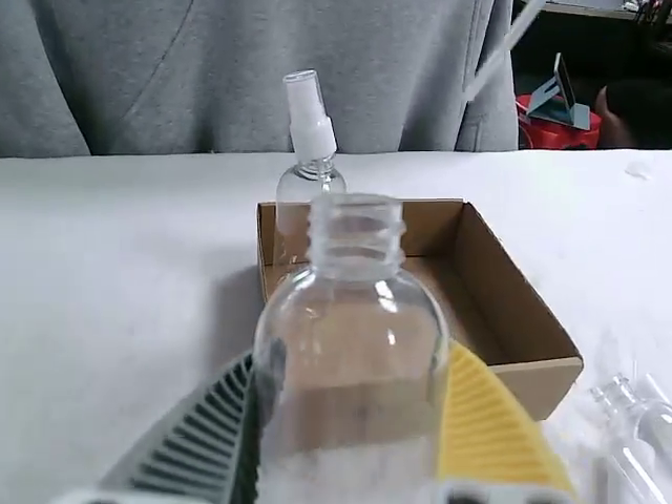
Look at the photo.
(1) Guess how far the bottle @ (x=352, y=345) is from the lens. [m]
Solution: 0.093 m
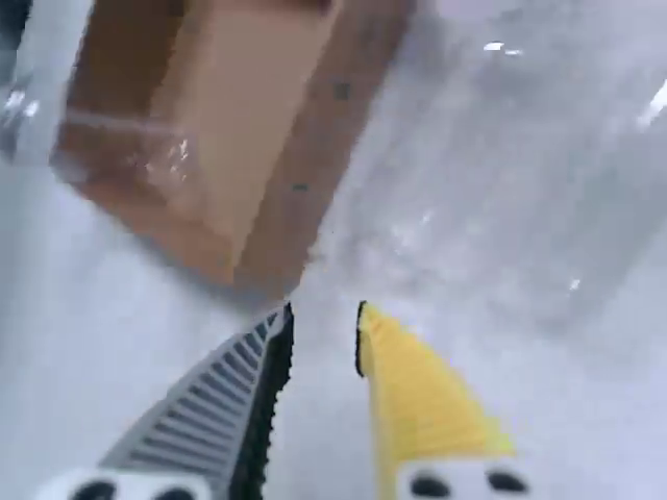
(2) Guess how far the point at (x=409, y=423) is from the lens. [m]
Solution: 0.089 m
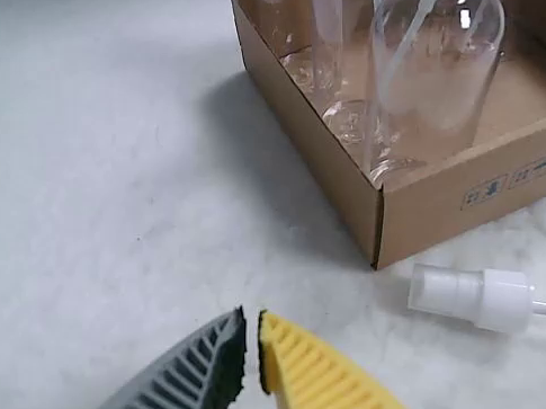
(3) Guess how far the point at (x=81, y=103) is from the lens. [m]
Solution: 0.293 m
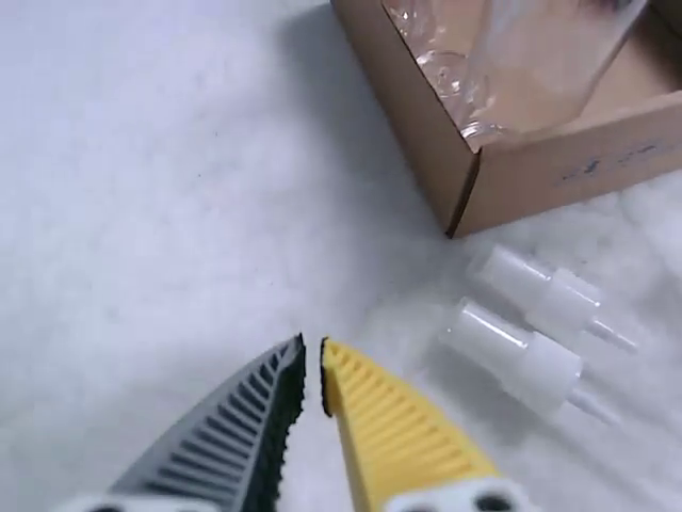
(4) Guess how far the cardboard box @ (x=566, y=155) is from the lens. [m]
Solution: 0.157 m
